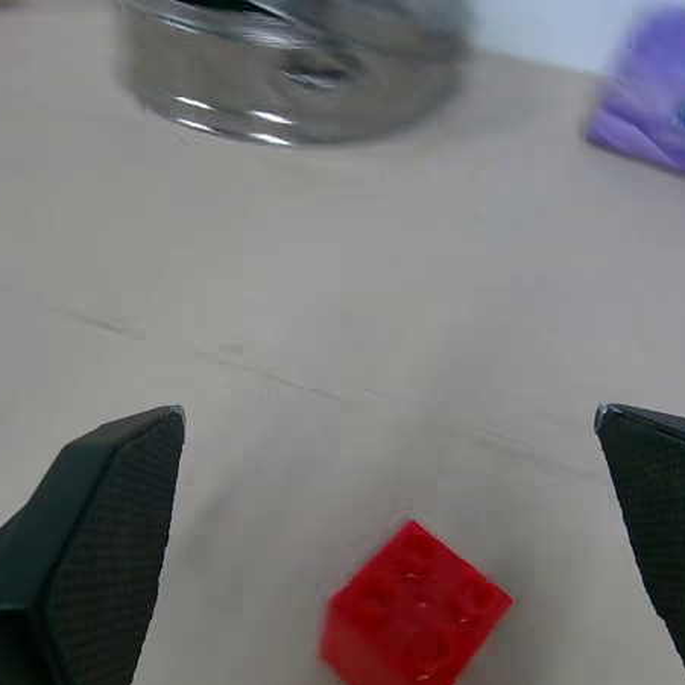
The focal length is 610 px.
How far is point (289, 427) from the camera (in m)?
0.20
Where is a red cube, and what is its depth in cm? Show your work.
Pixel: (418, 620)
Edges: (348, 582), (462, 671)
Size in the image = sqrt((462 - 348)**2 + (671 - 582)**2) = 145 px
Actual size ~ 2.8 cm
Depth = focal length * actual size / size in the image = 610 * 2.8 / 145 = 11.8 cm
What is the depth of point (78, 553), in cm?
6.3
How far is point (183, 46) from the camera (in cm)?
35.9
